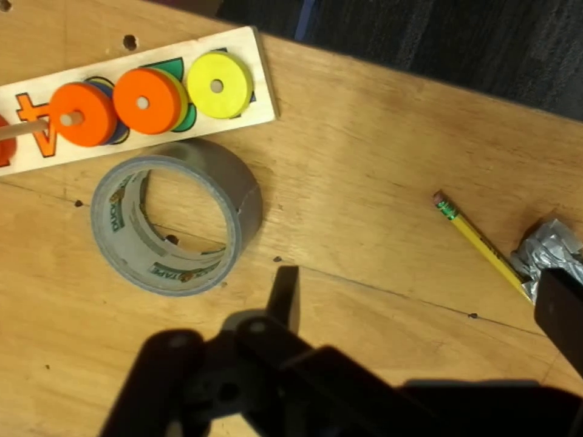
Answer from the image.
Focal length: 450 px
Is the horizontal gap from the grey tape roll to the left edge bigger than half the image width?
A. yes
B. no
B

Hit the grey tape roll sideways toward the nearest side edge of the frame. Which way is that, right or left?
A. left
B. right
A

